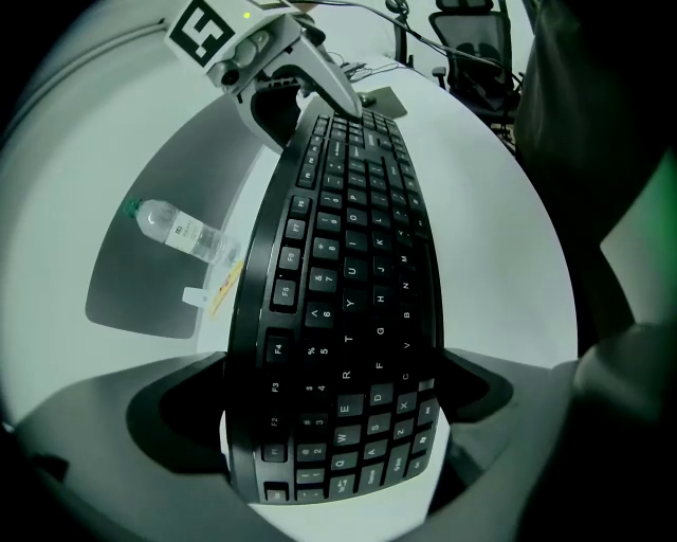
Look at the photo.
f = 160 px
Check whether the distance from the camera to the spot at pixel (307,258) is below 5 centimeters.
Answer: no
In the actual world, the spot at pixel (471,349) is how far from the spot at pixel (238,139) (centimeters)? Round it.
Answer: 71 centimeters
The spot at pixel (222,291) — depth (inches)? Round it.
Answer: 11 inches
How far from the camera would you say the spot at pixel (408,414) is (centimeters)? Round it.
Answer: 9 centimeters
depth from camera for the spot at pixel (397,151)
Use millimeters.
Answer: 154 millimeters
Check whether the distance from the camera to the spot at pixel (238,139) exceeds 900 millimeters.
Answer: no
